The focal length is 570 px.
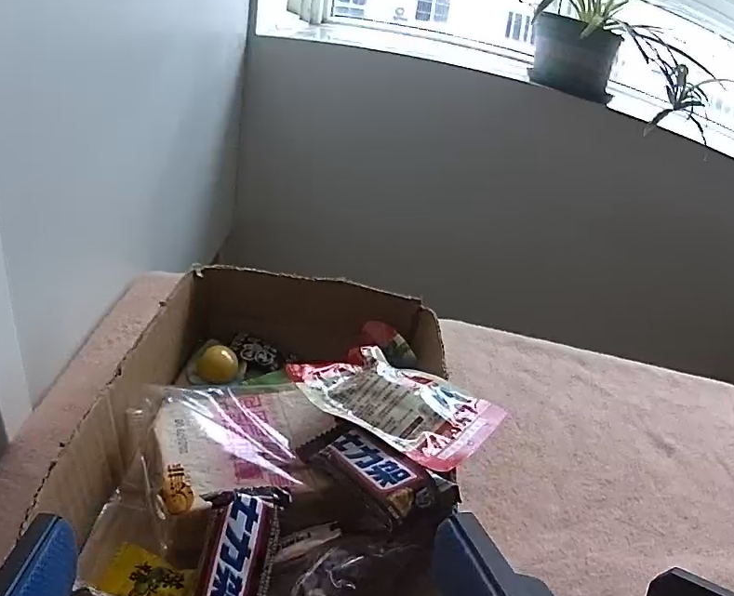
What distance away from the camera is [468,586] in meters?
0.09

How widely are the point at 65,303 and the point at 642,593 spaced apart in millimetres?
416

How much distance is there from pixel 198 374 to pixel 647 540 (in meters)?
0.32

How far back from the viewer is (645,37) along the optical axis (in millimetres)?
712

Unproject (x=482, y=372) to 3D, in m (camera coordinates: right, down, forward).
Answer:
(0.090, 0.056, 0.437)

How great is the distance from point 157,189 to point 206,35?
201 millimetres

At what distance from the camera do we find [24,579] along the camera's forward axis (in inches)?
2.98

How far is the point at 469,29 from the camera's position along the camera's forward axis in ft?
4.81

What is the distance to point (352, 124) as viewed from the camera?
83.5cm

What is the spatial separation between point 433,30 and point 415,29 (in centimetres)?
5.2

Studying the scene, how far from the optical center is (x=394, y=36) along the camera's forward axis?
4.703 feet

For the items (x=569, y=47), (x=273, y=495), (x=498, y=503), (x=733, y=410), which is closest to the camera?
(x=273, y=495)

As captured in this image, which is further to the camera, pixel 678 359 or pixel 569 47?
pixel 678 359

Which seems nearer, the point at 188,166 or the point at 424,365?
the point at 424,365

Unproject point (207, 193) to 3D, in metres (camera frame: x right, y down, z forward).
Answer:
(-0.200, -0.137, 0.710)

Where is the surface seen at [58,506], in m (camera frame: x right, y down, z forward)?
(-0.127, 0.086, 0.202)

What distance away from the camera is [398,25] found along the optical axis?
1.47 metres

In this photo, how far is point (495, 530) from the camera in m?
0.30

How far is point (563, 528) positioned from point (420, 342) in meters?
0.15

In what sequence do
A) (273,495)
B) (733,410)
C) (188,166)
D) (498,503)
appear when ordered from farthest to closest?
(188,166) > (733,410) > (498,503) > (273,495)

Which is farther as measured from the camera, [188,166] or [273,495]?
[188,166]

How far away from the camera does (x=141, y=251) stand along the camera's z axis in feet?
1.65

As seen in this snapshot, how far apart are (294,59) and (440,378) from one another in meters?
0.64
